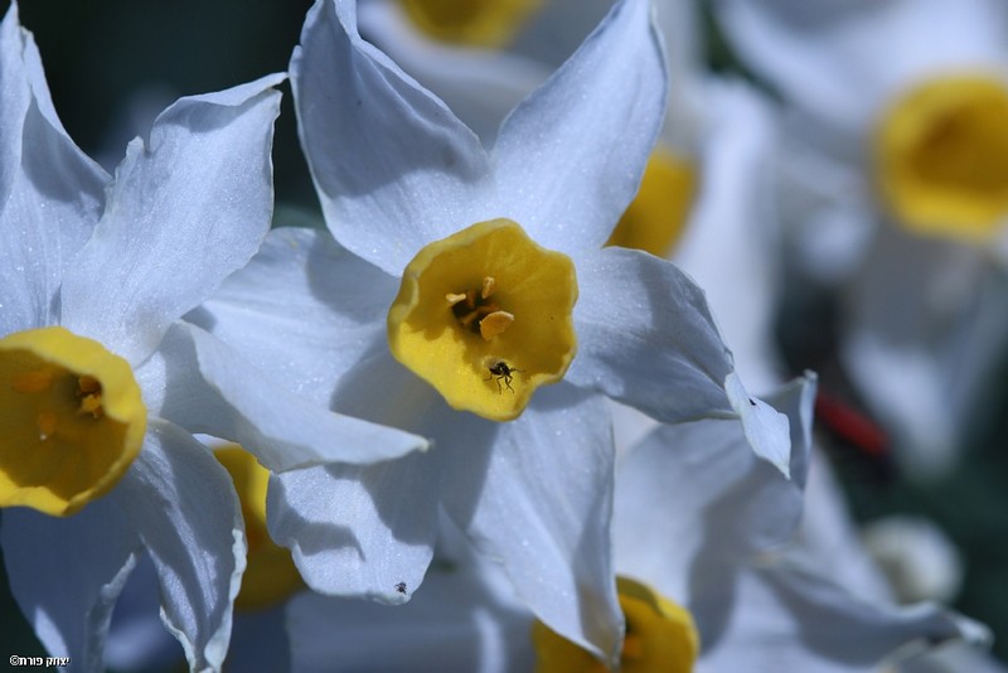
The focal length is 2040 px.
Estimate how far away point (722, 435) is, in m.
0.122
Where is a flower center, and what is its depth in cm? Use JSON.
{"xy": [486, 318], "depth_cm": 11.2}
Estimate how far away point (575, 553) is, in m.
0.114
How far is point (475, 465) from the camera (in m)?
0.114
